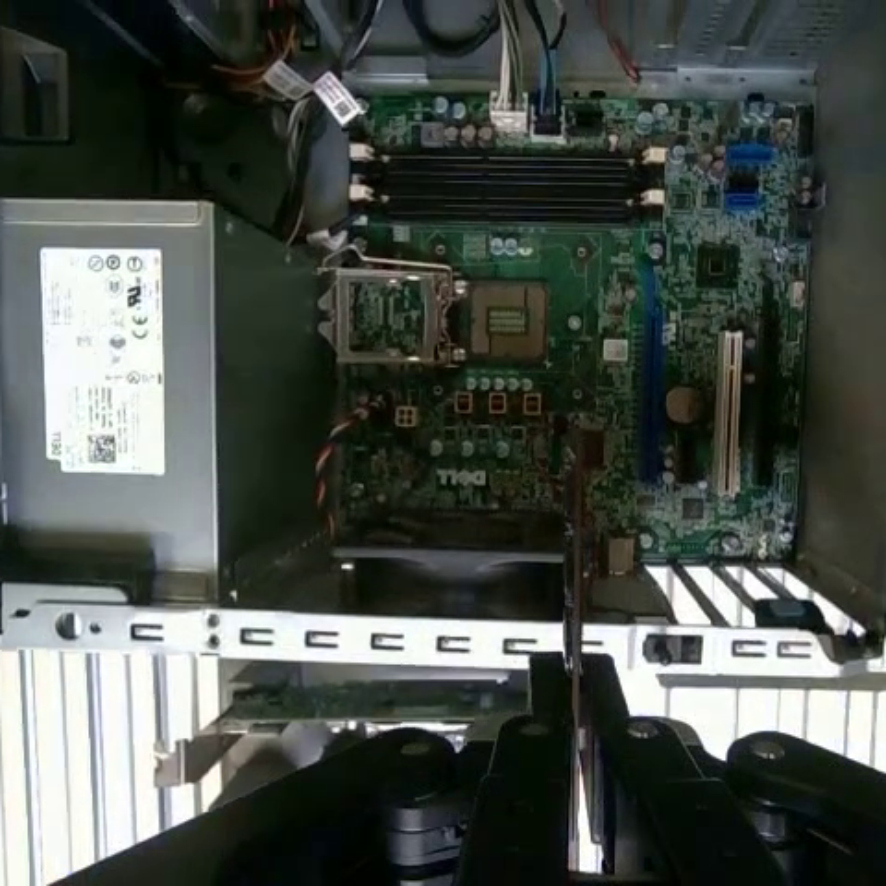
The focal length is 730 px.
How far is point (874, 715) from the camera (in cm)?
41.5
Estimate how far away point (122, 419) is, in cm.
25.4
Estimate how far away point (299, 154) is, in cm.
38.2
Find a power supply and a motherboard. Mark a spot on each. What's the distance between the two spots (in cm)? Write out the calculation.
Power supply: pixel (106, 397), depth: about 25.3 cm
Motherboard: pixel (538, 353), depth: about 38.7 cm
Difference across the image: about 15.8 cm
Depth difference = 38.7 - 25.3 = 13.4 cm
Distance = sqrt(difference across the image^2 + depth difference^2) = sqrt(15.8^2 + 13.4^2) = 20.7 cm
